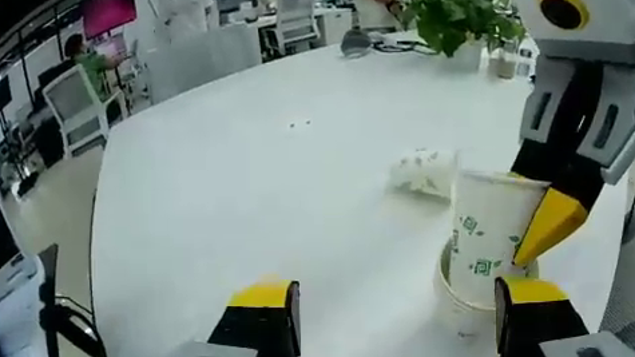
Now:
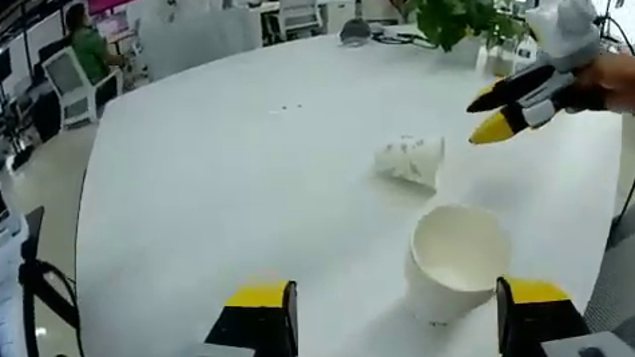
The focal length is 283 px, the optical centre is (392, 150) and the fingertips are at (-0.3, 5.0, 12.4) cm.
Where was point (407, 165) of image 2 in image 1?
[423, 178]
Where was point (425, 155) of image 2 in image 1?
[440, 168]
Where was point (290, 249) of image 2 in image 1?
[306, 267]
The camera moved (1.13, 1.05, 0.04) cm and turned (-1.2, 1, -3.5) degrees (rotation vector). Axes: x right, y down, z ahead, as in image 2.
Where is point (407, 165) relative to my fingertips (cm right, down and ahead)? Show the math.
In image 1: (423, 178)
Lens distortion: small
With the camera's turn undone = (423, 178) rotated by (1.2, -1, 3.5) degrees = (416, 174)
Disparity in x = 416 - 407 = 9 px, too small to triangulate
Estimated depth: about 35.7 cm
Right of the camera = (x - centre x) * depth / focal length = (407 - 392) * 35.7 / 283 = 1.9 cm
Down from the camera = (y - centre y) * depth / focal length = (165 - 150) * 35.7 / 283 = 1.9 cm
Offset = (right, down, depth) - fingertips = (1.9, 1.9, 35.7) - (-0.3, 5.0, 12.4) = (2.2, -3.1, 23.3) cm
Is that point where the fingertips would close? no
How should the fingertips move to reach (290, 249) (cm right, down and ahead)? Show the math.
In image 1: (306, 267)
Lens distortion: too large to triangulate
Estimated depth: about 28.2 cm
Right of the camera: about -11.1 cm
Down from the camera: about 10.8 cm
Offset = (right, down, depth) - fingertips = (-11.1, 10.8, 28.2) - (-0.3, 5.0, 12.4) = (-10.8, 5.8, 15.8) cm
Is that point where the fingertips would close? no
